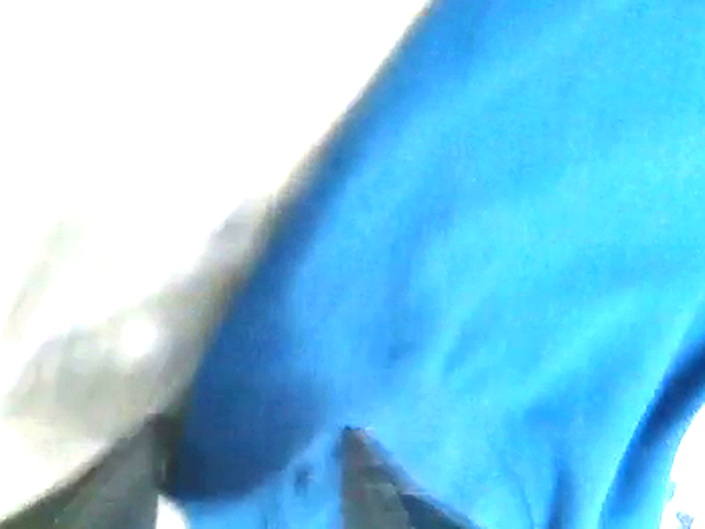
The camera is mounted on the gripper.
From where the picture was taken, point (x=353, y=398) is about 167 mm away.
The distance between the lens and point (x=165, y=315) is 133 mm.
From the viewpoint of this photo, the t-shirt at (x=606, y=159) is 168 mm away.
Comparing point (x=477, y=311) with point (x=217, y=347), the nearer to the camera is point (x=217, y=347).
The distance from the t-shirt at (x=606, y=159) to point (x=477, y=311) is 40 mm.
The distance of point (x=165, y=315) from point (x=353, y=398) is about 51 mm.
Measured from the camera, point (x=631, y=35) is 153 mm away.
